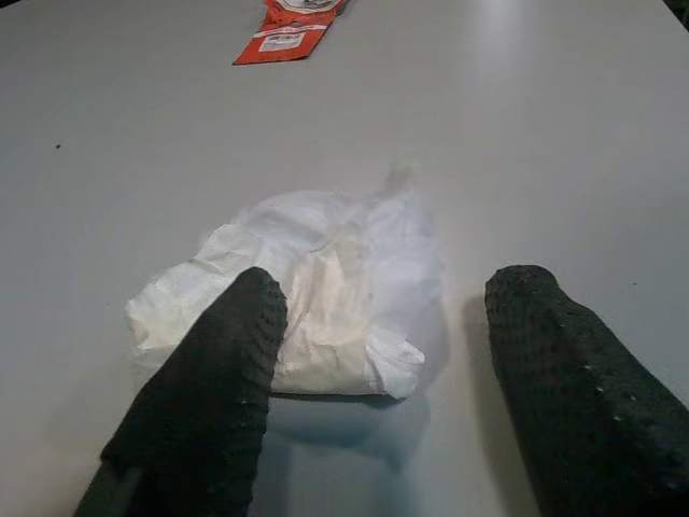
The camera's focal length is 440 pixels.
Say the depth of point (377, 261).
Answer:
About 4 in.
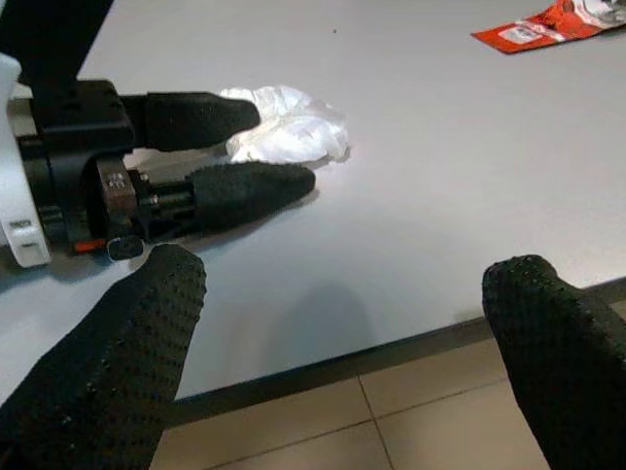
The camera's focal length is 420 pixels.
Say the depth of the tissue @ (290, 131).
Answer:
About 8 in.
